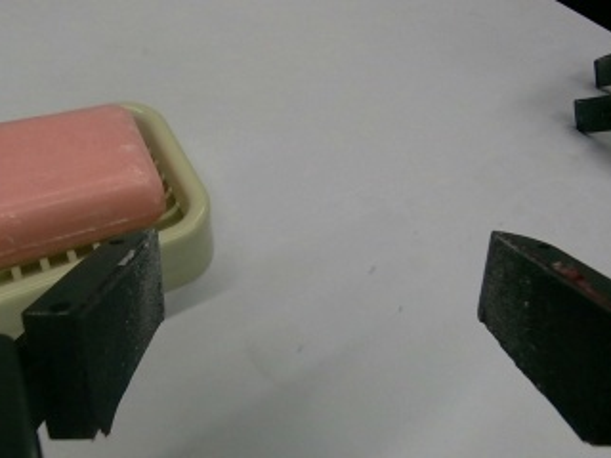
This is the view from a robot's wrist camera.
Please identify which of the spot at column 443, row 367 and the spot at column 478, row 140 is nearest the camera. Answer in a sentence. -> When the spot at column 443, row 367 and the spot at column 478, row 140 are compared by distance to the camera, the closer is the spot at column 443, row 367.
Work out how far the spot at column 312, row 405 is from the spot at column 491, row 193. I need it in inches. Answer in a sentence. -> The spot at column 312, row 405 and the spot at column 491, row 193 sit about 6.5 inches from each other.
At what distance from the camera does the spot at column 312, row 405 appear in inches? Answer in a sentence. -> The distance from the camera to the spot at column 312, row 405 is 6.3 inches.
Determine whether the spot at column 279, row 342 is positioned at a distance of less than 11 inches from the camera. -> Yes
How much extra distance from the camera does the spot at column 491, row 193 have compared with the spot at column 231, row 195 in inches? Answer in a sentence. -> Along the viewing axis, the spot at column 491, row 193 lies beyond the spot at column 231, row 195 by 1.6 inches.
